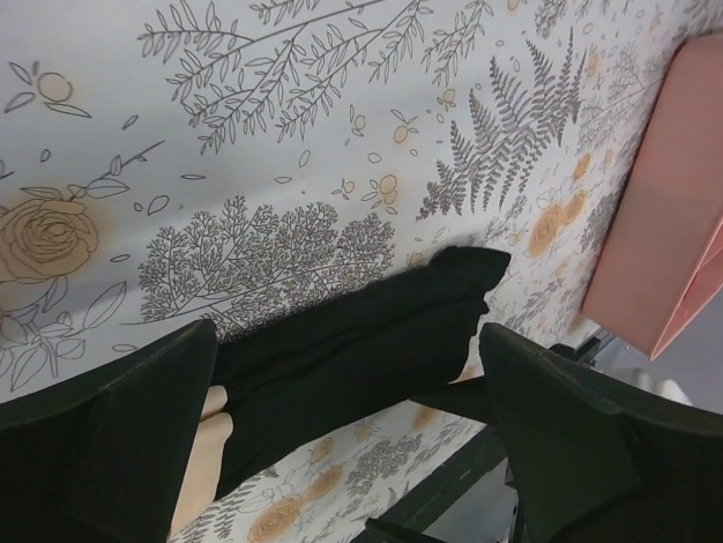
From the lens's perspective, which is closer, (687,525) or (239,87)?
(687,525)

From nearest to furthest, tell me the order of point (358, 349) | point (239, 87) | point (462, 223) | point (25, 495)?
point (25, 495) < point (239, 87) < point (358, 349) < point (462, 223)

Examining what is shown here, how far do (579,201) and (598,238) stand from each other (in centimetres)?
9.5

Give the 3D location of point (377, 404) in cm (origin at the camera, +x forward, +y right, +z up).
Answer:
(28.7, 1.0, -8.5)

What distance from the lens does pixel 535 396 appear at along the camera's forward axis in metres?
0.106

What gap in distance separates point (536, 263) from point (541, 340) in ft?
0.440

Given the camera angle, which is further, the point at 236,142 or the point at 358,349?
the point at 358,349

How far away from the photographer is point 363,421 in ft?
1.012

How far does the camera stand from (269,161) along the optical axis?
172mm

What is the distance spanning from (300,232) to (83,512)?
13.7cm

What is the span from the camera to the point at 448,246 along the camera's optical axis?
0.281 metres

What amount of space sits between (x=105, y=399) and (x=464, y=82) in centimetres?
20.8

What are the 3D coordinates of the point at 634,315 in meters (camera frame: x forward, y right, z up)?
(0.463, 0.278, -0.045)

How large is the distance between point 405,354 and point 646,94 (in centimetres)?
29.9

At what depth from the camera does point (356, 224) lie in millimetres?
218

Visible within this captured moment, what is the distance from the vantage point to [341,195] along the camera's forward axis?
20.4cm

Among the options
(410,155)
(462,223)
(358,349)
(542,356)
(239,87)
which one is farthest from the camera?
(462,223)

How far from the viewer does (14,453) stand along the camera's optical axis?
0.196 ft

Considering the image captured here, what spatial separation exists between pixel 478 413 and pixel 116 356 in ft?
0.751

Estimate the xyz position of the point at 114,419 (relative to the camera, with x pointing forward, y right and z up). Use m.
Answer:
(0.085, -0.047, -0.029)

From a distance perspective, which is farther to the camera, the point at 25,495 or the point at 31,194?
the point at 31,194

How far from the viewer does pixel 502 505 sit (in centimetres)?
73.5

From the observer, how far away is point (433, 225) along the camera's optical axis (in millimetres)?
261
